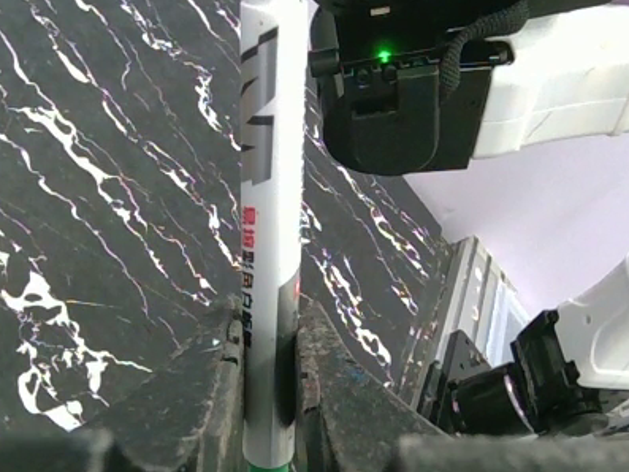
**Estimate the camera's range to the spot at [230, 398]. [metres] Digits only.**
0.092

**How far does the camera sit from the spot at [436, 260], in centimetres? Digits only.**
75.7

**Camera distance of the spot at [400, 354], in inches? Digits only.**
23.7

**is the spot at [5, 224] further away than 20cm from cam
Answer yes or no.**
yes

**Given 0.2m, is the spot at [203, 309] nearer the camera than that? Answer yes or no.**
no

